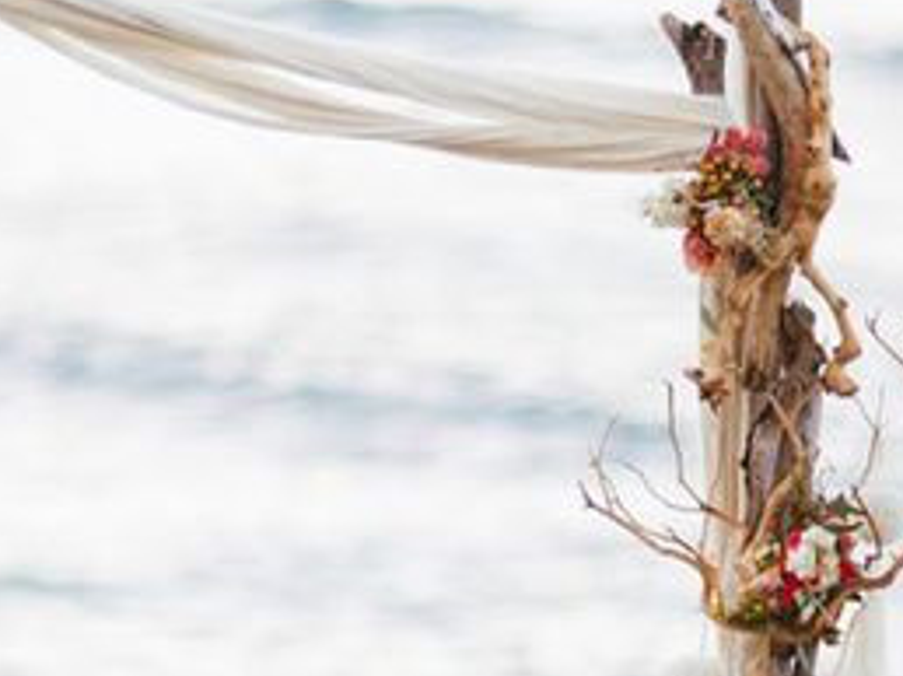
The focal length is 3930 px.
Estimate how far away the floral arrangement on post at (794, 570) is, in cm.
656.6
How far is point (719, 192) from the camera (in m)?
6.570
